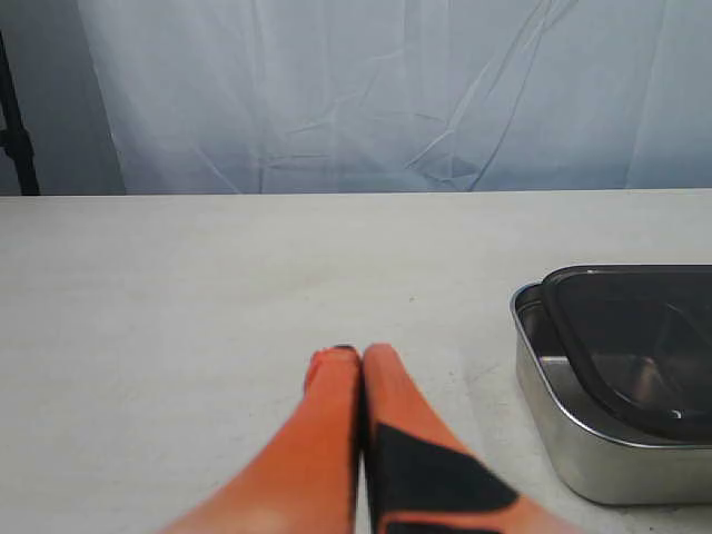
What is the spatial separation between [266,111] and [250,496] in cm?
68.7

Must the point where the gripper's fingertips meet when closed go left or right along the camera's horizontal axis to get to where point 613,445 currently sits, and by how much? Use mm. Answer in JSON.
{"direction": "right", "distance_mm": 128}

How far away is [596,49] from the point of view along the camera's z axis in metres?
0.681

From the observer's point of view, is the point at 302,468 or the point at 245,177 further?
the point at 245,177

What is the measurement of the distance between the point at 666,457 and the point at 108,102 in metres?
0.699

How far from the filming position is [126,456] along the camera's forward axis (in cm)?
34.1

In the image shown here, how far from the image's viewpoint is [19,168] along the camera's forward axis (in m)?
0.737

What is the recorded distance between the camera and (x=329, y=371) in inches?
4.01

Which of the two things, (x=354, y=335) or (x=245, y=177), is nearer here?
(x=354, y=335)

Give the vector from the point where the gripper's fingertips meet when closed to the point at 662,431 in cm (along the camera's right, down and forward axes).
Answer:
(14.4, 5.8, 14.3)

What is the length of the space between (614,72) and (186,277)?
0.573 metres

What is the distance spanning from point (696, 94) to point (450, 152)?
319 millimetres

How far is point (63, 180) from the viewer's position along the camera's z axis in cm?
75.9

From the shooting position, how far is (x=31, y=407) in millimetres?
377

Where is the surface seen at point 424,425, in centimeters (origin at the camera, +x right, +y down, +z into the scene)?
(1.1, 2.8, 8.4)

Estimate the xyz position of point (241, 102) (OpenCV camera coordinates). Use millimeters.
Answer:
(-145, -179, 708)

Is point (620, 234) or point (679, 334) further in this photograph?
point (620, 234)

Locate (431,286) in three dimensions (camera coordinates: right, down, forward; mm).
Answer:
(71, 41, 507)

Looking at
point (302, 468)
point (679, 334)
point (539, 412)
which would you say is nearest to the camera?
point (302, 468)

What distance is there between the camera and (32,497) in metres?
0.316

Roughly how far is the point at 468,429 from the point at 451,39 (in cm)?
48.6

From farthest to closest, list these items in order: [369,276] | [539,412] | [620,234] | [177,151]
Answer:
[177,151] → [620,234] → [369,276] → [539,412]

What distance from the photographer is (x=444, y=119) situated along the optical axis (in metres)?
0.724

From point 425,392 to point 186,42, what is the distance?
51.4 centimetres

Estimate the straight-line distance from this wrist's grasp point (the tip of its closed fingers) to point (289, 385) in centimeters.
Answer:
28.7

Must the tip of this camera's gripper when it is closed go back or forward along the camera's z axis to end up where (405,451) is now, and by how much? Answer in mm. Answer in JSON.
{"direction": "back", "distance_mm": 43}

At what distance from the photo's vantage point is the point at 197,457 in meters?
0.340
